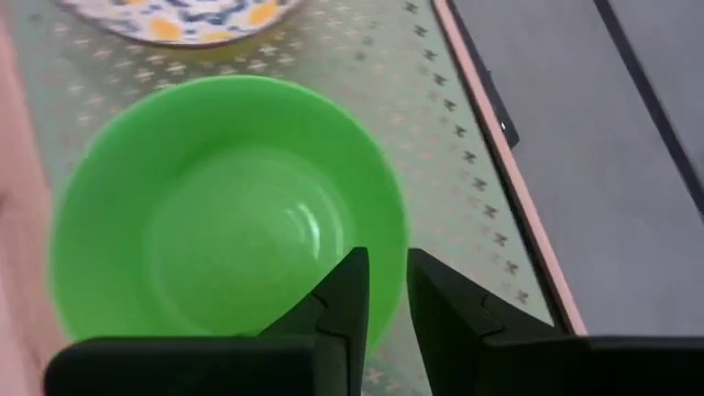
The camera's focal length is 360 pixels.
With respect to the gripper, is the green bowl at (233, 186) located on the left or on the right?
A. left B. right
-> A
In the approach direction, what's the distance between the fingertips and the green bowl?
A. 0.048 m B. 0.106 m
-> A
